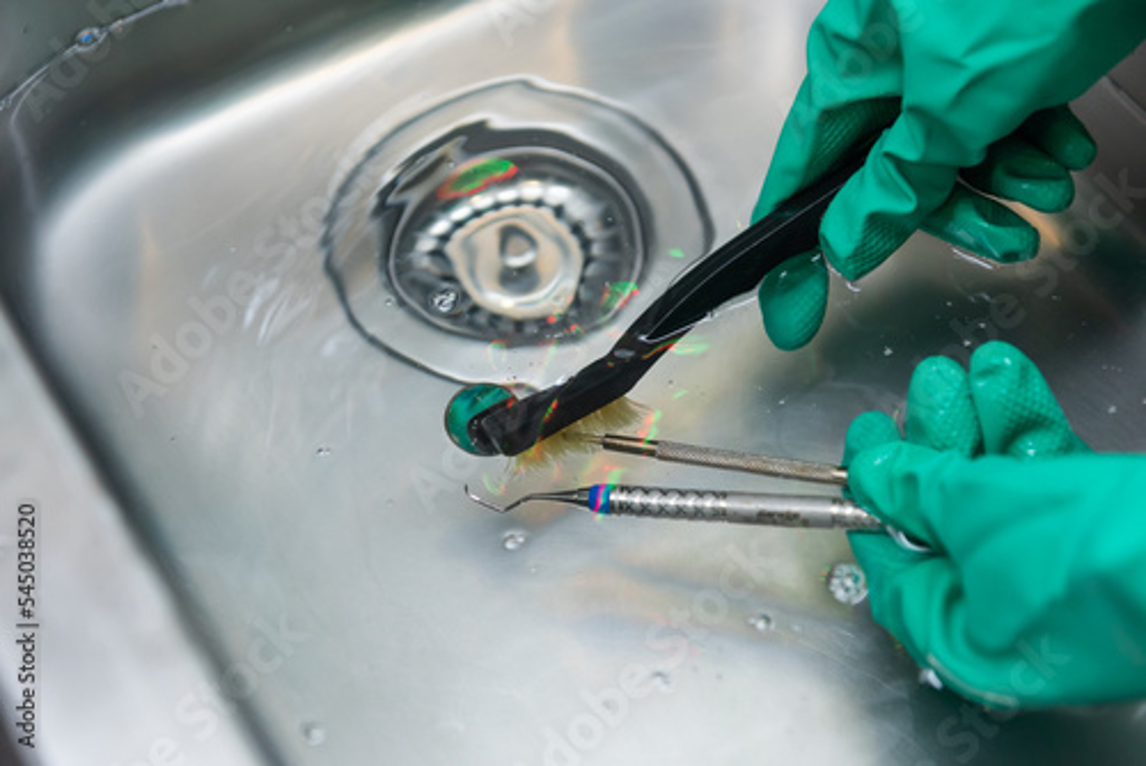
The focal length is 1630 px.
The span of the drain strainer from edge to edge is 113 mm.
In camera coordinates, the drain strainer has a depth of 488 mm.
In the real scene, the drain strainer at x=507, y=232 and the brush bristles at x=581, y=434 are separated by 83 mm, point to point.
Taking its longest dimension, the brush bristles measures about 39 mm.
